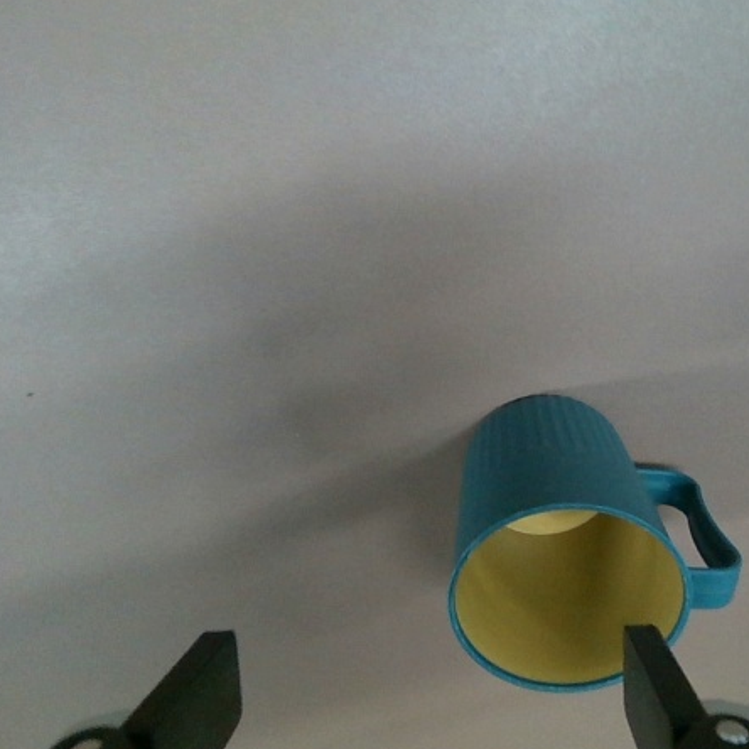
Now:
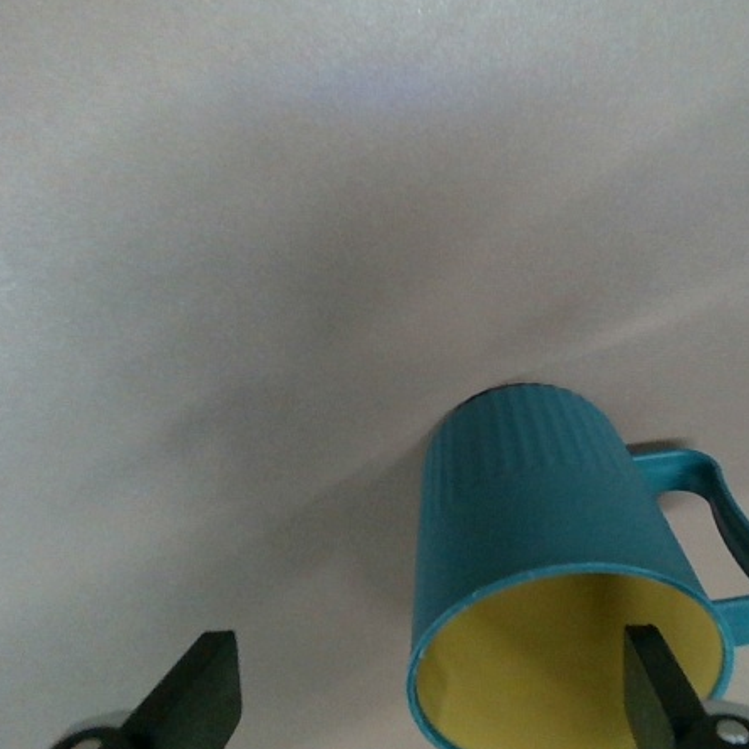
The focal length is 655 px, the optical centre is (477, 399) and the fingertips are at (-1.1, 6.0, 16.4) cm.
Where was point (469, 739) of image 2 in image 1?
[491, 650]
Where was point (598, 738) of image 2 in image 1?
[591, 661]
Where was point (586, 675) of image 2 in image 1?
[584, 612]
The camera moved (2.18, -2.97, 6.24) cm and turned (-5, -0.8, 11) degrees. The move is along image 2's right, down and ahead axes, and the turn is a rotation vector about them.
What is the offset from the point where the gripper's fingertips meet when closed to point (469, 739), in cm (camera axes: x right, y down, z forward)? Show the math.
Match in image 1: (491, 650)
Lens distortion: small
Without the rotation = (491, 650) rotated by (5, 0.8, -11) degrees = (541, 579)
Shift in y = 579 - 739 = -160 px
Pixels from centre = 579 - 399 = 180 px
Depth = (focal length * move down - pixels from centre * move ahead) / shift = (655 * (-2.97) - 180 * 6.24) / (-160) = (-1945.35 - 1123.2) / (-160) = -3068.55 / (-160) = 19.2 cm
Right of the camera = (x - centre x) * depth / focal length = (469 - 477) * 19.2 / 655 = -0.2 cm
Down from the camera = (y - centre y) * depth / focal length = (739 - 399) * 19.2 / 655 = 10.0 cm
Offset = (right, down, depth) - fingertips = (-0.2, 10.0, 19.2) - (-1.1, 6.0, 16.4) = (0.9, 4.0, 2.8) cm
Is that point where the fingertips would close? no
